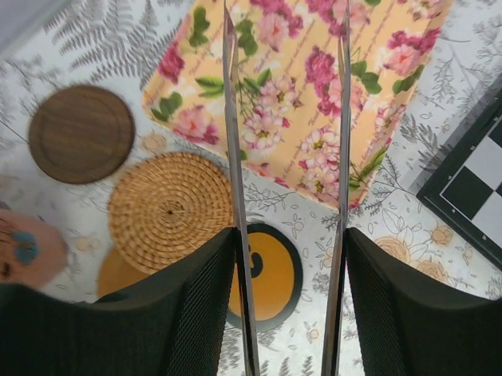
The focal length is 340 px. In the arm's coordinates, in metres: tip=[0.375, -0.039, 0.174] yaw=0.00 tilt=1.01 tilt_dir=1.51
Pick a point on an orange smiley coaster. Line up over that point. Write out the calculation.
Orange smiley coaster: at (274, 256)
Going straight down, the gripper lands at: (278, 232)
Error right in the picture ≈ -0.003 m
Error up in the picture ≈ -0.022 m
Picture right, in the arm's axes = (cos(yaw), sin(yaw)) = (cos(0.00), sin(0.00)) = (1.000, 0.000)
Picture up, in the arm's axes = (-sin(yaw), cos(yaw)) = (0.000, 1.000)
Move = error right · picture right + error up · picture up = -0.003 · (1.000, 0.000) + (-0.022) · (0.000, 1.000) = (-0.003, -0.022) m
Target = tip + move = (0.375, -0.039) + (-0.003, -0.022) = (0.372, -0.061) m
Length of the move = √((-0.003)² + (-0.022)²) = 0.022 m
Lined up before the move (within 0.02 m)? 0.022 ≥ 0.02, so no
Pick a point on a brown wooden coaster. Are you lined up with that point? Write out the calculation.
Brown wooden coaster: at (82, 128)
Going straight down, the gripper lands at: (278, 232)
Error right in the picture ≈ -0.173 m
Error up in the picture ≈ 0.089 m
Picture right, in the arm's axes = (cos(yaw), sin(yaw)) = (cos(0.00), sin(0.00)) = (1.000, 0.000)
Picture up, in the arm's axes = (-sin(yaw), cos(yaw)) = (0.000, 1.000)
Move = error right · picture right + error up · picture up = -0.173 · (1.000, 0.000) + 0.089 · (0.000, 1.000) = (-0.173, 0.089) m
Target = tip + move = (0.375, -0.039) + (-0.173, 0.089) = (0.202, 0.050) m
Length of the move = √((-0.173)² + 0.089²) = 0.195 m
Lined up (within 0.02 m)? 0.195 ≥ 0.02, so no
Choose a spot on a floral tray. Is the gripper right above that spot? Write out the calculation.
Floral tray: at (289, 29)
Going straight down, the gripper lands at: (278, 232)
Error right in the picture ≈ 0.008 m
Error up in the picture ≈ 0.189 m
Picture right, in the arm's axes = (cos(yaw), sin(yaw)) = (cos(0.00), sin(0.00)) = (1.000, 0.000)
Picture up, in the arm's axes = (-sin(yaw), cos(yaw)) = (0.000, 1.000)
Move = error right · picture right + error up · picture up = 0.008 · (1.000, 0.000) + 0.189 · (0.000, 1.000) = (0.008, 0.189) m
Target = tip + move = (0.375, -0.039) + (0.008, 0.189) = (0.383, 0.150) m
Length of the move = √(0.008² + 0.189²) = 0.189 m
Lined up (within 0.02 m)? 0.189 ≥ 0.02, so no
